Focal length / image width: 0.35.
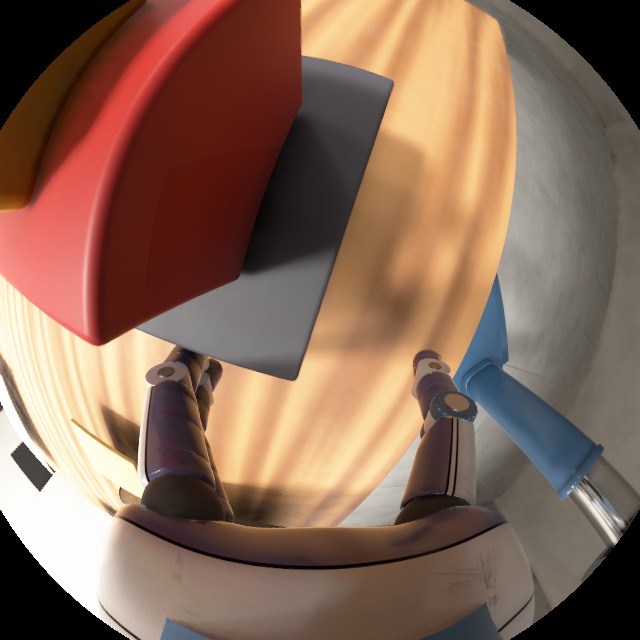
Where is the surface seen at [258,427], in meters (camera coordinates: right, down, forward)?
(-0.054, 0.094, 0.176)

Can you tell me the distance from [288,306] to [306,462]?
0.635 feet

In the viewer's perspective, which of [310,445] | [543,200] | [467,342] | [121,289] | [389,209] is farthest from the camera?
[543,200]

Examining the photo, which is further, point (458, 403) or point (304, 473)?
point (304, 473)

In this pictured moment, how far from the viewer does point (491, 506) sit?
1.808 m

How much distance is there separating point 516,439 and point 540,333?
46.83 inches

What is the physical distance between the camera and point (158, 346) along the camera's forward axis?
15.0cm

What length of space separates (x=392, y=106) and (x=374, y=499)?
213.1cm

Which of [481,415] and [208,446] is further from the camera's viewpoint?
[481,415]

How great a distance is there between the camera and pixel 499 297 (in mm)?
730

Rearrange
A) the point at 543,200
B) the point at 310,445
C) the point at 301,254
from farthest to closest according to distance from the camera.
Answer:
the point at 543,200 > the point at 310,445 > the point at 301,254

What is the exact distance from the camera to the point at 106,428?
179mm

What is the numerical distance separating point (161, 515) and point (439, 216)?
0.628ft

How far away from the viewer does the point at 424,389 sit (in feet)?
0.307

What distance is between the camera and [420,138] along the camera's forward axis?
114mm

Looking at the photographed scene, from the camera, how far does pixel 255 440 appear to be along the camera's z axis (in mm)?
181

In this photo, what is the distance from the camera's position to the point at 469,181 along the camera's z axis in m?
0.124

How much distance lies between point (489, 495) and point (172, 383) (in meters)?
3.912

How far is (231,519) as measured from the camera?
45mm

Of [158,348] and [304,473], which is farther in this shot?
[304,473]

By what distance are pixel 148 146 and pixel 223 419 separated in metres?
0.204

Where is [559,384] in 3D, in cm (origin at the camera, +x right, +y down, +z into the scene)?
(243.1, 65.5, 125.9)

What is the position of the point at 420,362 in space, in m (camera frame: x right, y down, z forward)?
(0.054, 0.023, 0.110)
